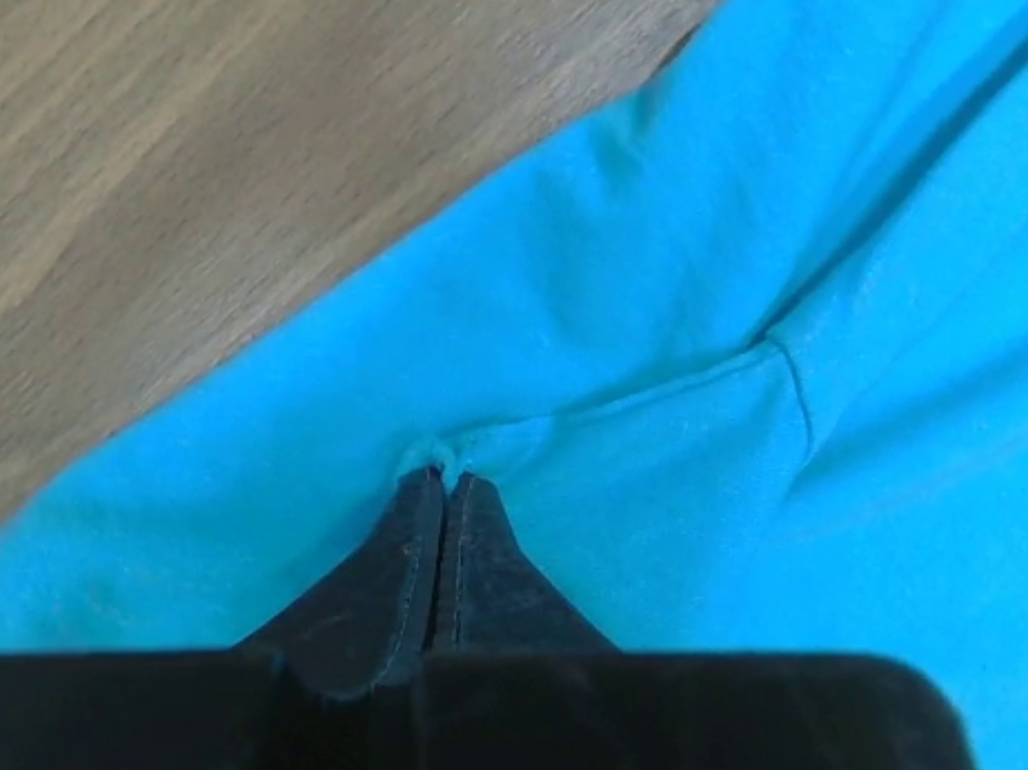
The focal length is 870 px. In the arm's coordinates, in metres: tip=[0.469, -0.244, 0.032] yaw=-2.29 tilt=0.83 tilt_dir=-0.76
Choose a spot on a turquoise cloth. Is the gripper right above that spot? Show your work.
Turquoise cloth: at (808, 346)
Going straight down, the gripper lands at: (452, 482)
Offset right in the picture ~ 0.064 m
Offset up in the picture ~ 0.024 m
Picture right, in the arm's axes = (cos(yaw), sin(yaw)) = (cos(-2.29), sin(-2.29)) = (-0.659, -0.752)
Picture up, in the arm's axes = (-sin(yaw), cos(yaw)) = (0.752, -0.659)
Move = offset right * picture right + offset up * picture up = 0.064 * (-0.659, -0.752) + 0.024 * (0.752, -0.659) = (-0.024, -0.064) m
New position = tip + move = (0.469, -0.244) + (-0.024, -0.064) = (0.445, -0.308) m
Distance to move = sqrt((-0.024)**2 + (-0.064)**2) = 0.068 m
Lined up (within 0.02 m)? 0.068 >= 0.02, so no
